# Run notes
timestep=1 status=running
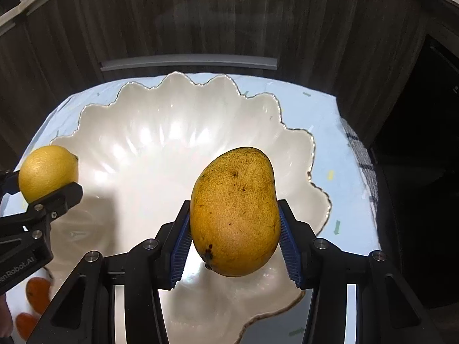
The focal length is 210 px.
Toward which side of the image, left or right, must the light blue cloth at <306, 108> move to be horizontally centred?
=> left
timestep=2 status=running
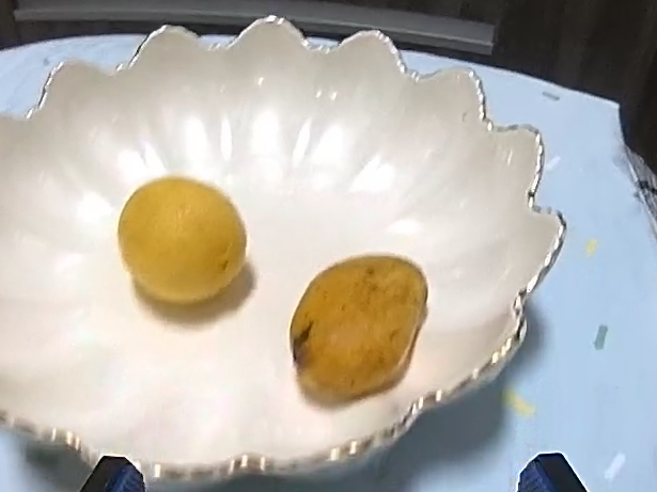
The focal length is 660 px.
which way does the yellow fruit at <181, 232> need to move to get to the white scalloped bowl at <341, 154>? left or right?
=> right
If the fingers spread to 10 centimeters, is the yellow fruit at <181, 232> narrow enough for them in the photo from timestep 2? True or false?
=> true
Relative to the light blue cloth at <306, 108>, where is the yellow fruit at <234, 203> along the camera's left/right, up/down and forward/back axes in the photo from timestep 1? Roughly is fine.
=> 10 centimeters left, 9 centimeters down, 19 centimeters back
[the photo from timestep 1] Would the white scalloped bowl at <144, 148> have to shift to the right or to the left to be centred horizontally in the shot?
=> right
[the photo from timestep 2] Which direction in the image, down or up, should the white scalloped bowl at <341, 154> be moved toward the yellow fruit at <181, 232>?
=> down
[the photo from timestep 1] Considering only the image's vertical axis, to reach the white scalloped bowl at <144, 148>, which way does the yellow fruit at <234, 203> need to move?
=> up
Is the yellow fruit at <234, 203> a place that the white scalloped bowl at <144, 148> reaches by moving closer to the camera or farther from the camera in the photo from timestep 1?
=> closer
